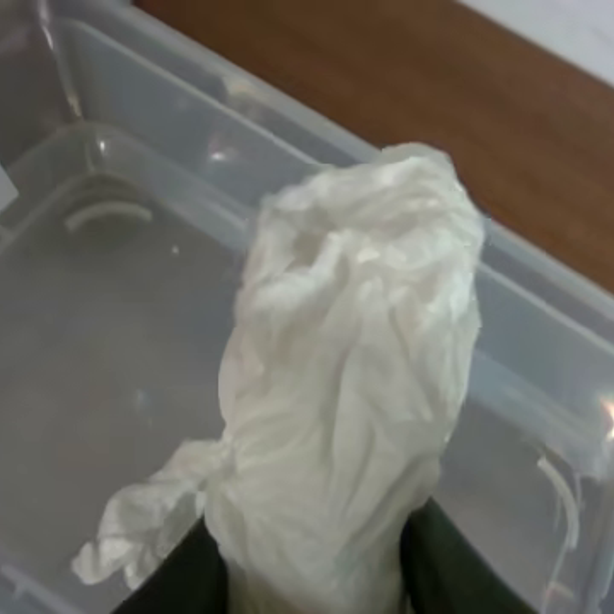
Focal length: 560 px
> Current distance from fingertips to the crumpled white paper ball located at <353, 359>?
0.029 meters
